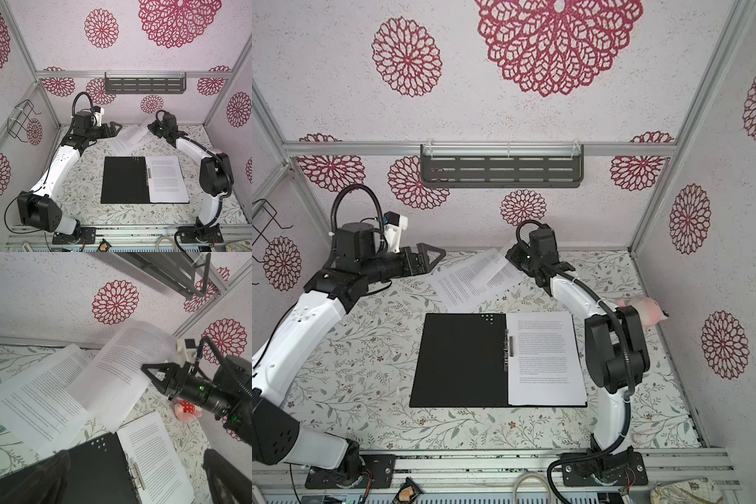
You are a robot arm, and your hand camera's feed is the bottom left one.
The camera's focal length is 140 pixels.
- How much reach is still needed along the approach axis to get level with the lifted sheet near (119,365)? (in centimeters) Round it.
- 25 centimeters.
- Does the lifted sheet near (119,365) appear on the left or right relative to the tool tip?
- Left.
